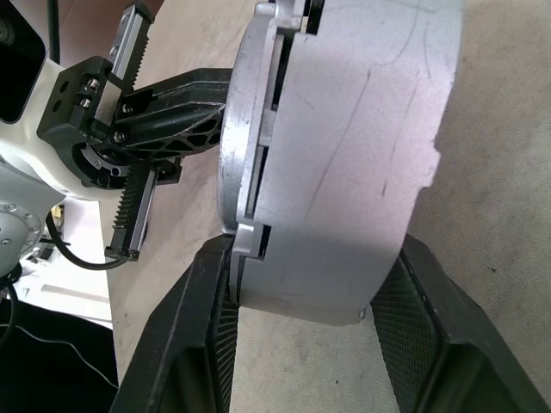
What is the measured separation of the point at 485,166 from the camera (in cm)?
11.4

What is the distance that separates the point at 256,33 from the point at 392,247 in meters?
0.05

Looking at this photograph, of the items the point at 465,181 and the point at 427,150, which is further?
the point at 465,181

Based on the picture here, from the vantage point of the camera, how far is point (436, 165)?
61mm

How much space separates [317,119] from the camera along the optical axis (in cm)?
6.1

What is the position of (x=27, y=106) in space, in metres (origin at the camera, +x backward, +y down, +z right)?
(-0.139, -0.041, -0.100)

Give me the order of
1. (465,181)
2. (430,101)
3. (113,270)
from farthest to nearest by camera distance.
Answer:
(113,270) → (465,181) → (430,101)

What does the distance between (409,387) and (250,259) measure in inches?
1.59

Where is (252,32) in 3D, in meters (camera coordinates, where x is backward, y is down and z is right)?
(-0.071, -0.036, -0.004)

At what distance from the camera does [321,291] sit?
71 millimetres

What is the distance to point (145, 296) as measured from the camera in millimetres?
273

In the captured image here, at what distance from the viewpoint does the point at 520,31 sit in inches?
4.63

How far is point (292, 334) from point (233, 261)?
3.78 inches

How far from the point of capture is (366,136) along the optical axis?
0.06 metres

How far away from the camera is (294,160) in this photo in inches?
2.45

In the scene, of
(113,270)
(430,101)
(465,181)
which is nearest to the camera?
(430,101)

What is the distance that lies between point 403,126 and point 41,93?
0.15 metres

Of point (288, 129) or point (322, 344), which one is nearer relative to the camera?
point (288, 129)

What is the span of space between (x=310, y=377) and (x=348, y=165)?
11.1cm

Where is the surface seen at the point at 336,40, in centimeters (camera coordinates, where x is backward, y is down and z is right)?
(-6.1, -3.0, 1.2)

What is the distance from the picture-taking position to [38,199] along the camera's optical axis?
7.60 inches

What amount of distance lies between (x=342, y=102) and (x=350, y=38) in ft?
0.04
